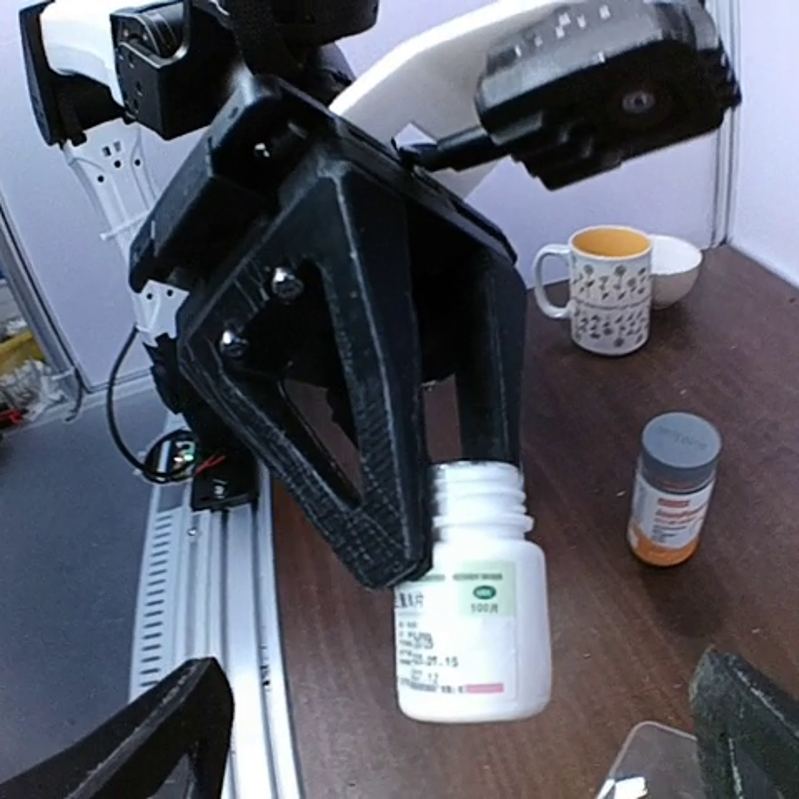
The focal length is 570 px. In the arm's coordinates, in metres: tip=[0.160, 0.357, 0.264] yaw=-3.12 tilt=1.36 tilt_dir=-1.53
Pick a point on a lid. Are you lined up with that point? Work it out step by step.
Lid: pixel (679, 441)
Spot straight below the gripper: (461, 698)
Error right in the picture ≈ 0.124 m
Error up in the picture ≈ 0.211 m
Picture right, in the arm's axes = (cos(yaw), sin(yaw)) = (cos(-3.12), sin(-3.12)) = (-1.000, -0.022)
Picture up, in the arm's axes = (-sin(yaw), cos(yaw)) = (0.022, -1.000)
Move = error right * picture right + error up * picture up = 0.124 * (-1.000, -0.022) + 0.211 * (0.022, -1.000) = (-0.119, -0.214) m
New position = tip + move = (0.160, 0.357) + (-0.119, -0.214) = (0.041, 0.143) m
Distance to move = sqrt((-0.119)^2 + (-0.214)^2) = 0.245 m
Lined up (within 0.02 m)? 0.245 >= 0.02, so no
